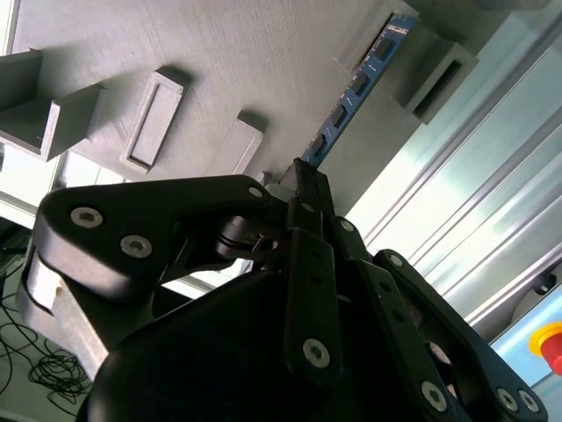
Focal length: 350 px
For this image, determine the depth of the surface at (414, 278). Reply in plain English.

Measured from the camera, the surface at (414, 278) is 4.5 inches away.

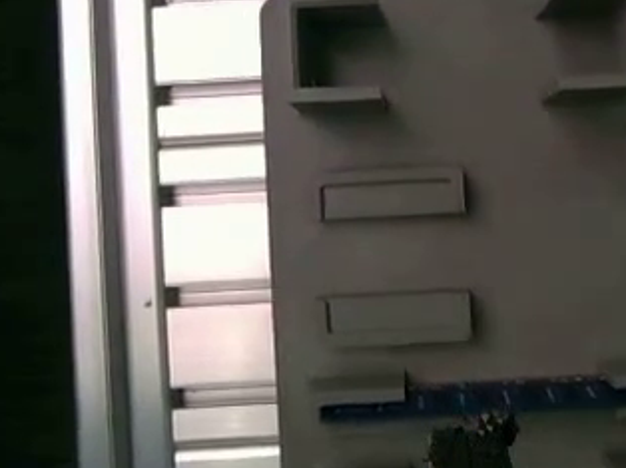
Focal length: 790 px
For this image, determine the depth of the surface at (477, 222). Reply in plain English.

Measured from the camera, the surface at (477, 222) is 11.7 inches away.

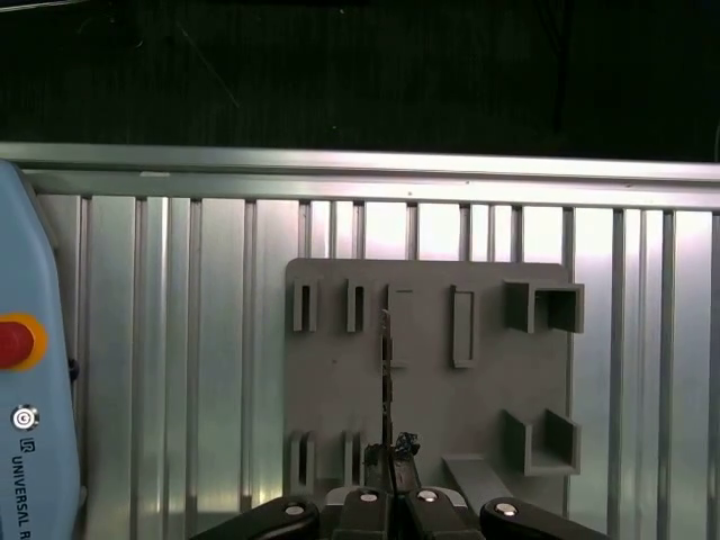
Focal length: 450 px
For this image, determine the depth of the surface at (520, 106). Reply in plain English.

Measured from the camera, the surface at (520, 106) is 44.0 inches away.

